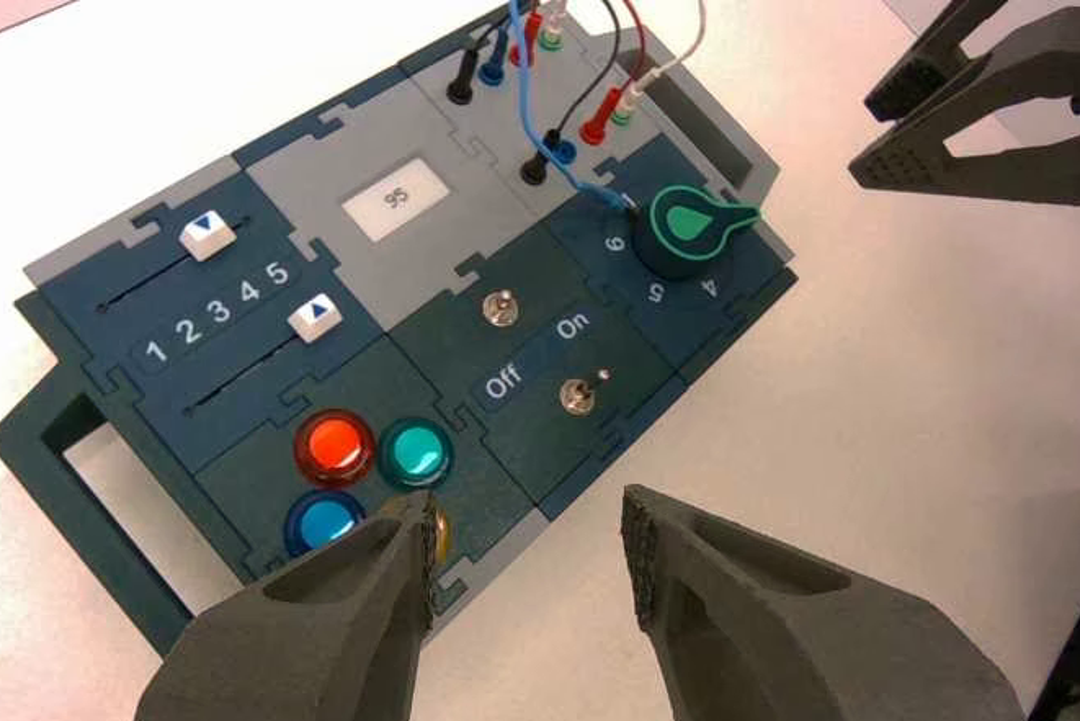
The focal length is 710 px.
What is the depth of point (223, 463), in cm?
27.6
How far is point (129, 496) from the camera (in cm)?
34.3
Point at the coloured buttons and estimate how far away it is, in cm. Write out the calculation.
Location: (334, 447)
Edges: (294, 447), (374, 447)
Apparent span = 374 - 294 = 80 px
True span ≈ 3.1 cm
Distance from the camera = focal length * true span / apparent span = 710 * 3.1 / 80 = 27.5 cm
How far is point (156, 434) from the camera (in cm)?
27.3
